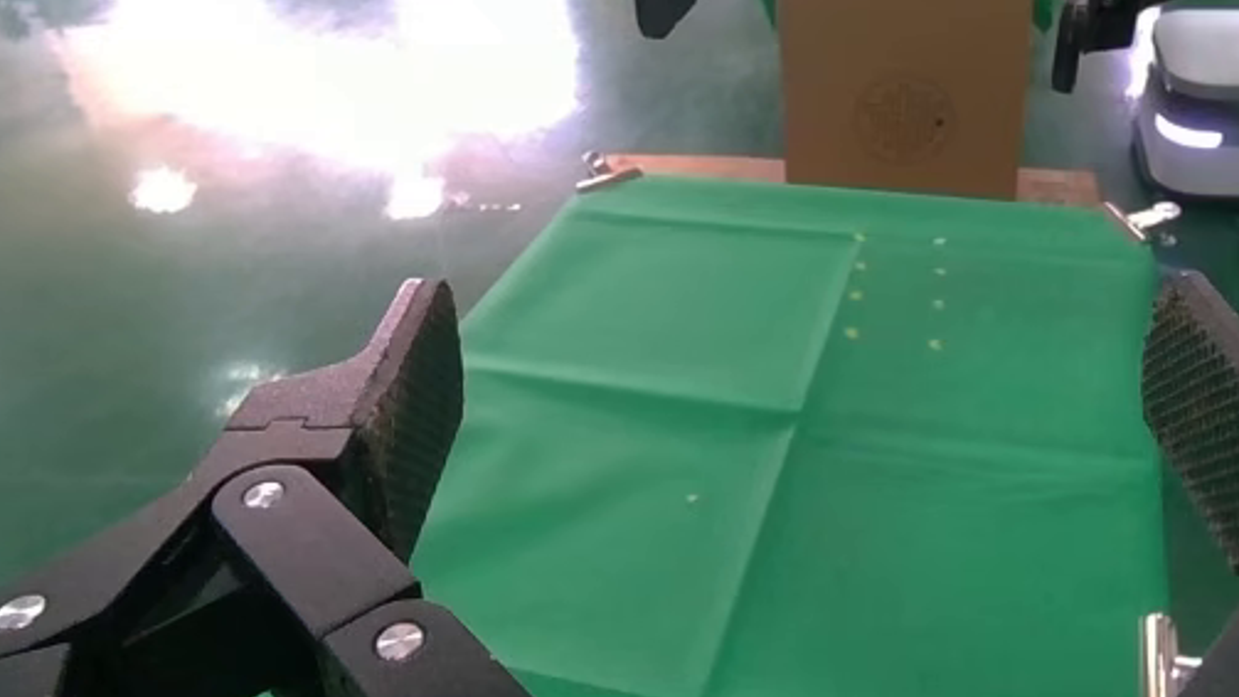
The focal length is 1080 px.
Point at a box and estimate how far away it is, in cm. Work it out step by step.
Pixel: (907, 20)
Opposite edges: (781, 59), (1029, 79)
Size in the image = √((1029 − 781)² + (79 − 59)²) = 249 px
True size ≈ 32.7 cm
Depth = focal length × true size / size in the image = 1080 × 32.7 / 249 = 141.8 cm
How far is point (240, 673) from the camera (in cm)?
10.5
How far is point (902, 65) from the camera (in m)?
1.418
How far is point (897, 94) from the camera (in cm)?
144.5
